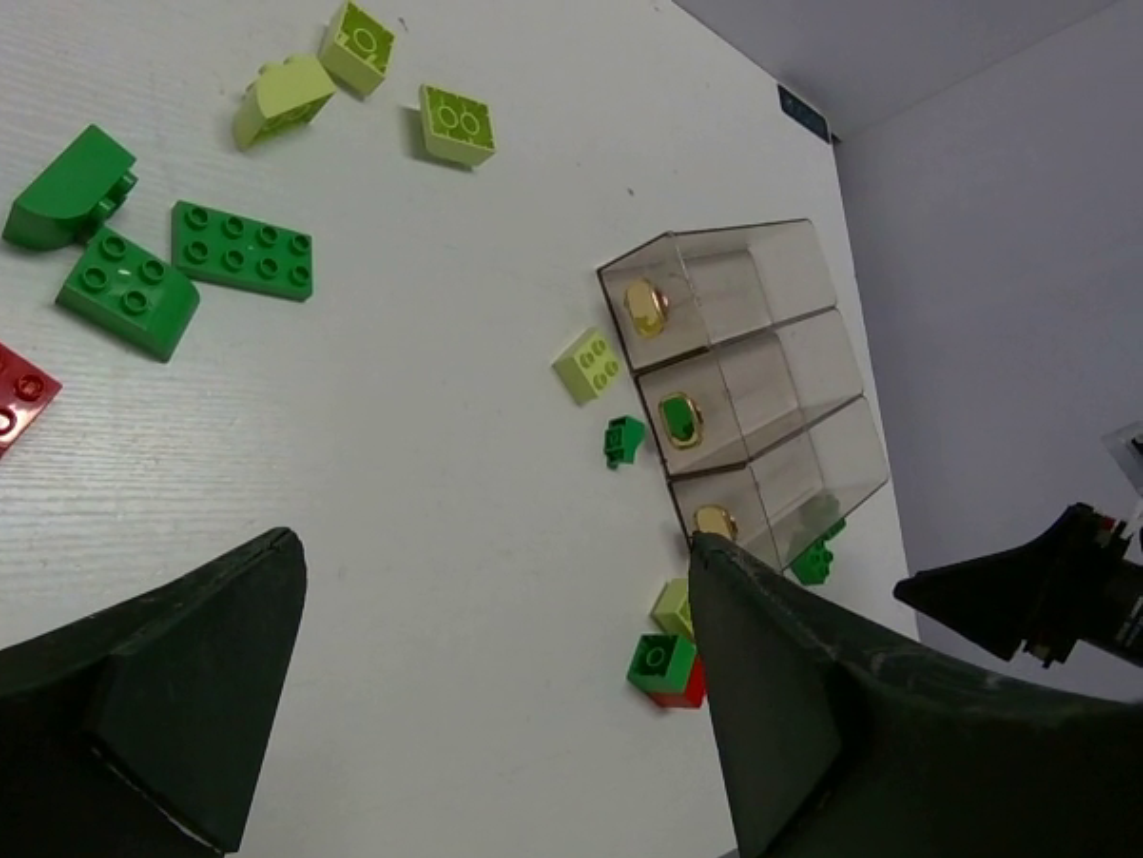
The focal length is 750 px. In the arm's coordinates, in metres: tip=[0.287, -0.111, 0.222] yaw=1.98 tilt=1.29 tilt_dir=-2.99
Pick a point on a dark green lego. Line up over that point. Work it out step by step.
Dark green lego: at (88, 179)
Going straight down, the gripper lands at: (157, 621)
Error right in the image ≈ -0.060 m
Error up in the image ≈ 0.158 m
Image right, in the arm's axes = (cos(yaw), sin(yaw)) = (cos(1.98), sin(1.98)) = (-0.398, 0.917)
Image up, in the arm's axes = (-sin(yaw), cos(yaw)) = (-0.917, -0.398)
Move = error right × image right + error up × image up = -0.060 × (-0.398, 0.917) + 0.158 × (-0.917, -0.398) = (-0.121, -0.118) m
New position = tip + move = (0.287, -0.111) + (-0.121, -0.118) = (0.166, -0.229) m
Length of the move = √((-0.121)² + (-0.118)²) = 0.169 m
Lined up to begin with (within 0.02 m)? 0.169 ≥ 0.02, so no
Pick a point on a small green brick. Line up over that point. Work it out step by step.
Small green brick: at (455, 122)
Going straight down, the gripper lands at: (157, 621)
Error right in the image ≈ 0.110 m
Error up in the image ≈ 0.290 m
Image right, in the arm's axes = (cos(yaw), sin(yaw)) = (cos(1.98), sin(1.98)) = (-0.398, 0.917)
Image up, in the arm's axes = (-sin(yaw), cos(yaw)) = (-0.917, -0.398)
Move = error right × image right + error up × image up = 0.110 × (-0.398, 0.917) + 0.290 × (-0.917, -0.398) = (-0.310, -0.015) m
New position = tip + move = (0.287, -0.111) + (-0.310, -0.015) = (-0.023, -0.126) m
Length of the move = √((-0.310)² + (-0.015)²) = 0.310 m
Lined up to begin with (within 0.02 m)? 0.310 ≥ 0.02, so no
